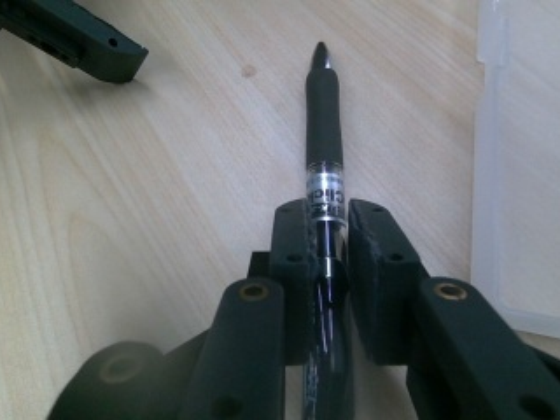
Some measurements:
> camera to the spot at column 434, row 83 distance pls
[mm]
136 millimetres from the camera.
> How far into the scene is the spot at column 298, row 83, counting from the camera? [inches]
Maybe 5.6 inches.
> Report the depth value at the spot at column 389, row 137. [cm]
I'd say 12.8 centimetres.
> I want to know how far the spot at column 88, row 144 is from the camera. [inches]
5.6 inches or so.
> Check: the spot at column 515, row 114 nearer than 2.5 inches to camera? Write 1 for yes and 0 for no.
0
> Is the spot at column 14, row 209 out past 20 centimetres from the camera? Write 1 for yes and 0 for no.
0
